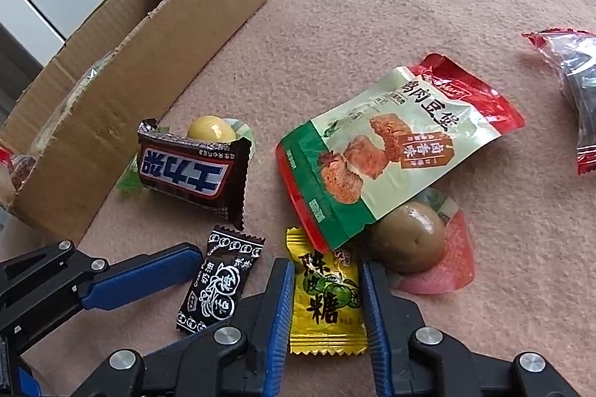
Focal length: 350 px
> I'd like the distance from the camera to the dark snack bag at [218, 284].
About 12.9 cm.
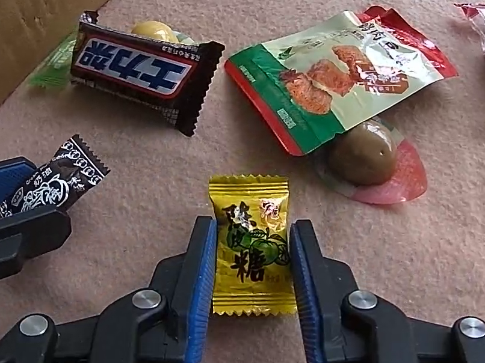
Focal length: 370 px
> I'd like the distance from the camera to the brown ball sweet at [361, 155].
About 13.3 cm.
